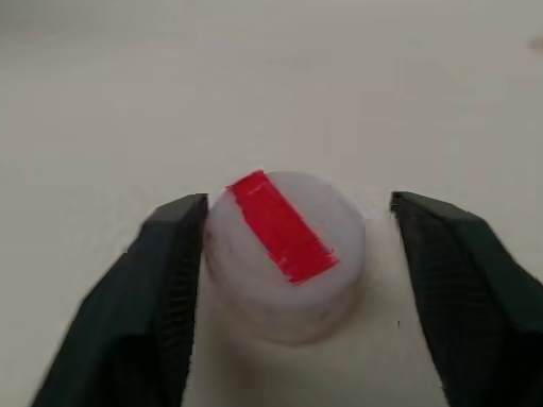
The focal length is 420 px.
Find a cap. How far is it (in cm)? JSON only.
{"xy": [285, 248], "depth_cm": 8.8}
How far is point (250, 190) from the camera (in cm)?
9.6
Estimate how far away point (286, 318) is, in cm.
8.9
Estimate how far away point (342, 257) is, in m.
0.087
